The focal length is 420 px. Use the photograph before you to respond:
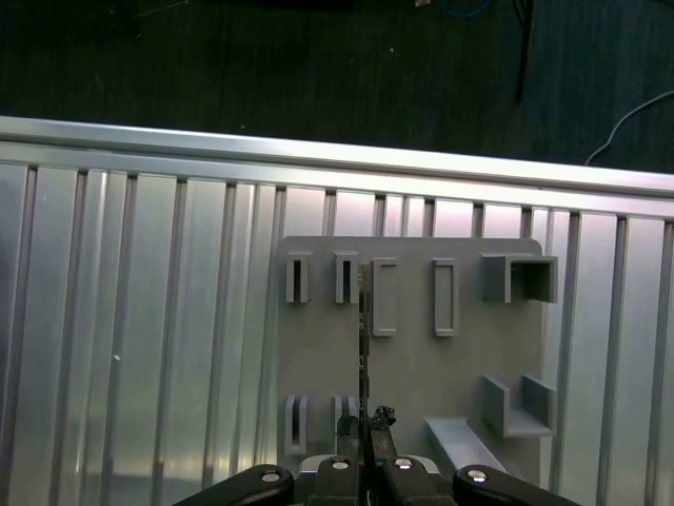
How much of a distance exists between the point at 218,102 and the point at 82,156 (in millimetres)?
885

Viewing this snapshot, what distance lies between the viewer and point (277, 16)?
45.04 inches

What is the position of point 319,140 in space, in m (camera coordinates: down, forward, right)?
(-0.321, 1.139, -0.044)

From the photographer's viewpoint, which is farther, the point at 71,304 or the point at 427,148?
the point at 427,148

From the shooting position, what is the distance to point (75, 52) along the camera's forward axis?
1.140 metres

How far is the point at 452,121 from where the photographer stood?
1.151m

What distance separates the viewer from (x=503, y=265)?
29.1 centimetres

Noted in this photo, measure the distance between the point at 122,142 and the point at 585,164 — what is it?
1.224 metres

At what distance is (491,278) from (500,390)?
80 mm

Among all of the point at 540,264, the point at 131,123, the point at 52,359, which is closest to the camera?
the point at 540,264

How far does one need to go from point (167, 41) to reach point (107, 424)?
112.5 cm

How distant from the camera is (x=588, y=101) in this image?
1.174 metres

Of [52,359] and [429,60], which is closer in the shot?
[52,359]

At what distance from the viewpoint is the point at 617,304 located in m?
0.336

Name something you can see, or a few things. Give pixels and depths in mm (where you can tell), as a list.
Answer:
- ram [363,337]
- tray [421,364]: 324 mm

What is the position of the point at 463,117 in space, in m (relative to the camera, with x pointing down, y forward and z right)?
(-0.391, 1.153, 0.356)

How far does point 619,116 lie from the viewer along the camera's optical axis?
1177 mm

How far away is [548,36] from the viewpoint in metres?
1.177
